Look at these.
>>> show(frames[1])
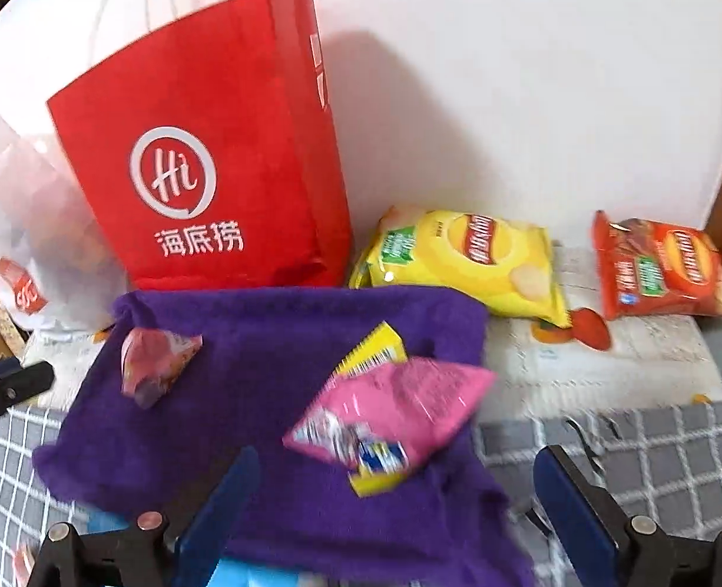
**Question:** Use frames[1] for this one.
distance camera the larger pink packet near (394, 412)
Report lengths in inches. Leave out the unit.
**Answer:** 7.3

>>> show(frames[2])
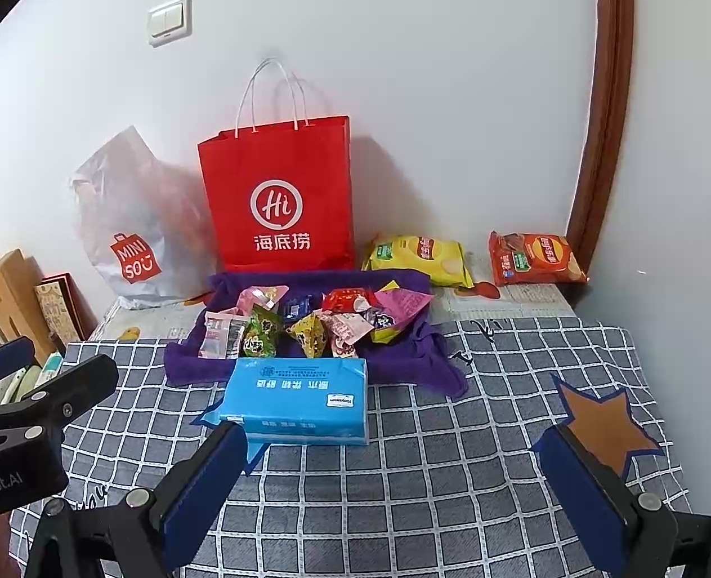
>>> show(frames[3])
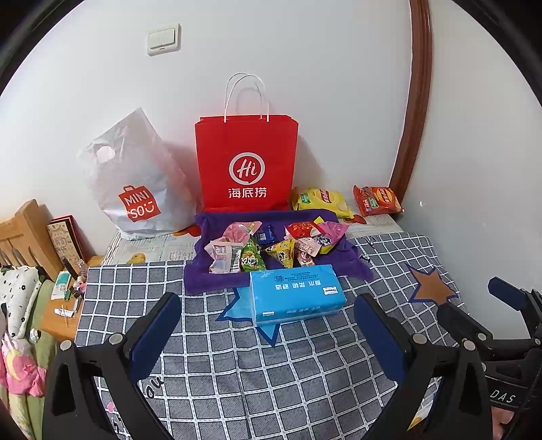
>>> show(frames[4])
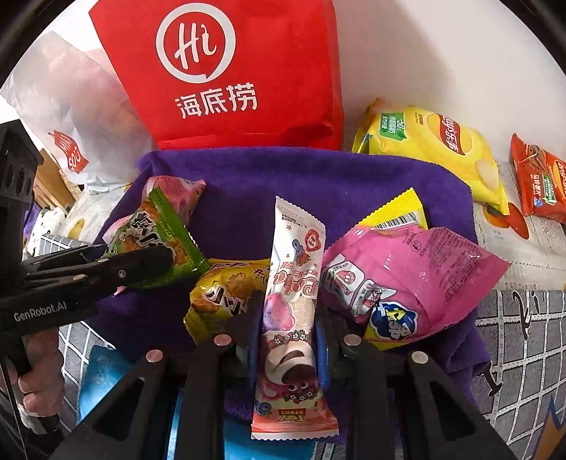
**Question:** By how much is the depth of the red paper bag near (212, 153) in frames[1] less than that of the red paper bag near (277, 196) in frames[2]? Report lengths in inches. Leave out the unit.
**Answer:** 11.0

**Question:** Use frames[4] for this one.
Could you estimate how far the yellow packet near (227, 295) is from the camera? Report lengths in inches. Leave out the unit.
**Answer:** 4.4

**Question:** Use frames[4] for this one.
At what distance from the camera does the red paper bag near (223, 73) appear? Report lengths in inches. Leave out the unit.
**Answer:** 6.1

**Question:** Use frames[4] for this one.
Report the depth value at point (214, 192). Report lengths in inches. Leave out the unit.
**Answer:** 9.0

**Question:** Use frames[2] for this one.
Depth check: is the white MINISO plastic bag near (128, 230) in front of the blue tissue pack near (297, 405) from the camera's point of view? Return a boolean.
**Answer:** false

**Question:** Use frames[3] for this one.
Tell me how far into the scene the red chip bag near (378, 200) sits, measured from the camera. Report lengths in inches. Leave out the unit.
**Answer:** 25.4

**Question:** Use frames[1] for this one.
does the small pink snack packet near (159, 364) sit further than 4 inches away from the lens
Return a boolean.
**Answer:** true

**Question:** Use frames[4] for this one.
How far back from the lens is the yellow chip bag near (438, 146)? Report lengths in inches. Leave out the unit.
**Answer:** 6.8

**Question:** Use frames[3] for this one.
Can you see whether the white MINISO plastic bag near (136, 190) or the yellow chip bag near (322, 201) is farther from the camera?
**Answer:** yellow chip bag

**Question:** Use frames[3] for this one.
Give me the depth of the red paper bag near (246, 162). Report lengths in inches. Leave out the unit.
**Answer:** 18.3

